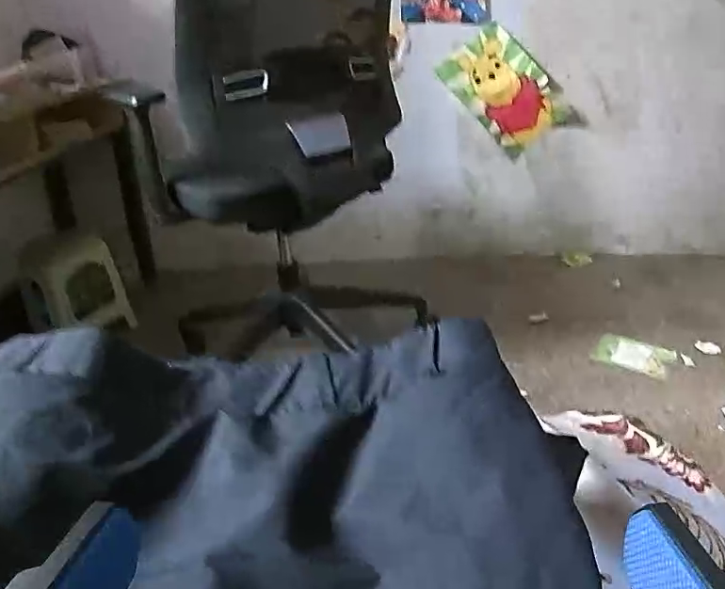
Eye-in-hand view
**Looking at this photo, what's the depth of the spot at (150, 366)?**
Roughly 30.8 centimetres from the viewpoint.

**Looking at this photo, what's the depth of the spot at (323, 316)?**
Roughly 128.2 centimetres from the viewpoint.

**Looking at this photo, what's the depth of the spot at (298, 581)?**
Roughly 20.3 centimetres from the viewpoint.

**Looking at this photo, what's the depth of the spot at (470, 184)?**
Roughly 187.6 centimetres from the viewpoint.

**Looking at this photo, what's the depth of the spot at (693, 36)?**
Roughly 156.5 centimetres from the viewpoint.

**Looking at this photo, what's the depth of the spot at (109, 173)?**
Roughly 189.2 centimetres from the viewpoint.

